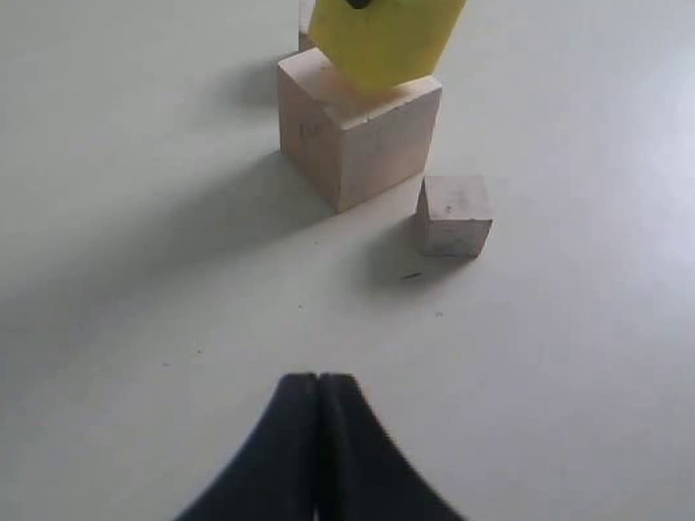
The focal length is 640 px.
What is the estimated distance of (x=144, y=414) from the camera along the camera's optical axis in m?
0.36

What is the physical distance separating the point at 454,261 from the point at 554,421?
120 mm

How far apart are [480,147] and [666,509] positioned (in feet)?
0.90

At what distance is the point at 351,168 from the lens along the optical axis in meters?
0.42

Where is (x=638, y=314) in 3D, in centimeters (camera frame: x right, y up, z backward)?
(18.4, -3.4, -42.1)

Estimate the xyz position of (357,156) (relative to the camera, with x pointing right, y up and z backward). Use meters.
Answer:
(0.007, 0.068, -0.419)

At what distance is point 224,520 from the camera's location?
7.0cm

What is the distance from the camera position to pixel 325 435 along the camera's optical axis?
95mm

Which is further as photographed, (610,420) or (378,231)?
(378,231)

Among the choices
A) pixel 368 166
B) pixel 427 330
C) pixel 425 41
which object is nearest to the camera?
pixel 425 41

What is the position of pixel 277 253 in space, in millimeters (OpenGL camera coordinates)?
(-48, 5, -433)

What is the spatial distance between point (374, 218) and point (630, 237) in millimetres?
176

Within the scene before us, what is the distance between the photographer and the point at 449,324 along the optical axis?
407 millimetres

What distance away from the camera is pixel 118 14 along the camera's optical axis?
1.914ft

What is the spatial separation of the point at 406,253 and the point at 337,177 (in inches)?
2.75

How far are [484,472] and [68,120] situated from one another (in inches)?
15.61

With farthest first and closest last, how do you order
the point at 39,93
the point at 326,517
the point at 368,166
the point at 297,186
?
the point at 39,93, the point at 297,186, the point at 368,166, the point at 326,517

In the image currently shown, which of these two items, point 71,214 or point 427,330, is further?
point 71,214

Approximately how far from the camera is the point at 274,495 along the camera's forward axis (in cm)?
7.7

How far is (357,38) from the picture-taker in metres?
0.36

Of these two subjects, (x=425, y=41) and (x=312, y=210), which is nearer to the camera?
(x=425, y=41)

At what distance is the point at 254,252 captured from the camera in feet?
1.42

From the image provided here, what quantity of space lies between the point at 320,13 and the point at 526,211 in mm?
203
